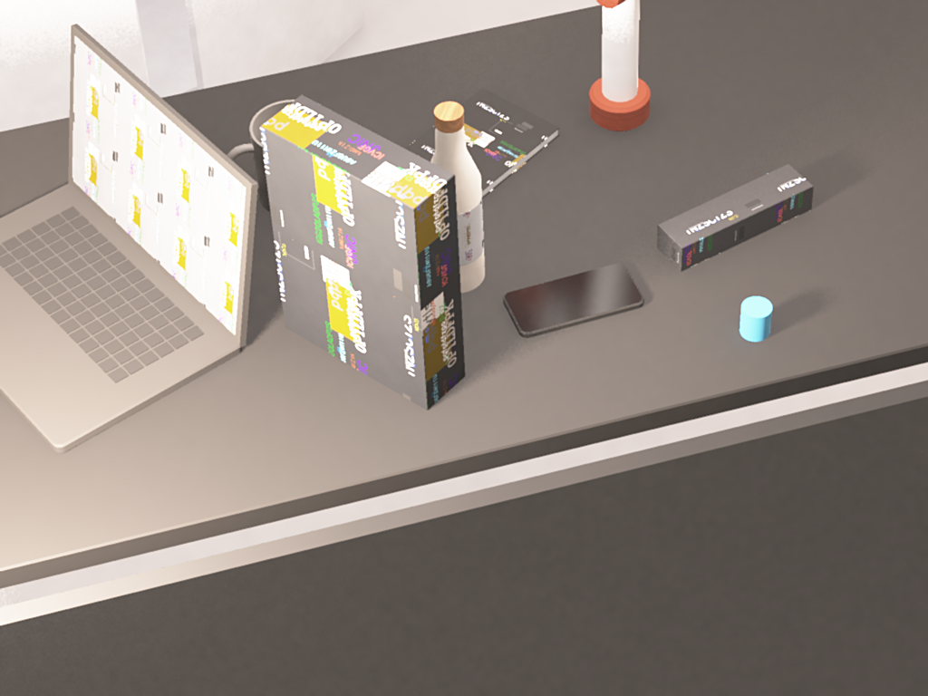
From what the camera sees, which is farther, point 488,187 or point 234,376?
point 488,187

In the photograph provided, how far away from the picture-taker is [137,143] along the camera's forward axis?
102.39 inches

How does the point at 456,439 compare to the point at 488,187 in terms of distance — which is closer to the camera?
the point at 456,439

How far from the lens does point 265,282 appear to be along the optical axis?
2.654m

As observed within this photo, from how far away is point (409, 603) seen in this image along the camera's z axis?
230.8 centimetres

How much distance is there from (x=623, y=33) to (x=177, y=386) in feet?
2.107

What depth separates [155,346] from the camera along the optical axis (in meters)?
2.573

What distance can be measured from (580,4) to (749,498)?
6.407 ft

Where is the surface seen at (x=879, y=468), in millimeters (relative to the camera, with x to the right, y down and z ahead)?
(405, 117, 2373)

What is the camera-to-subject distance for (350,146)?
2376mm

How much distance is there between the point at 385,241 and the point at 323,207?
8.1 centimetres

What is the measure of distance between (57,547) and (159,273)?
38.2 centimetres

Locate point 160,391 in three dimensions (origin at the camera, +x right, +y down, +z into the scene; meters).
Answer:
(-0.315, 0.045, 2.530)

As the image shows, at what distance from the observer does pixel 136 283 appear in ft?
8.669

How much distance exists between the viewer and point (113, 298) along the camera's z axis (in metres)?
2.625

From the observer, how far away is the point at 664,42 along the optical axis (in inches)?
114.94

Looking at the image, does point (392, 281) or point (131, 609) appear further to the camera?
point (392, 281)
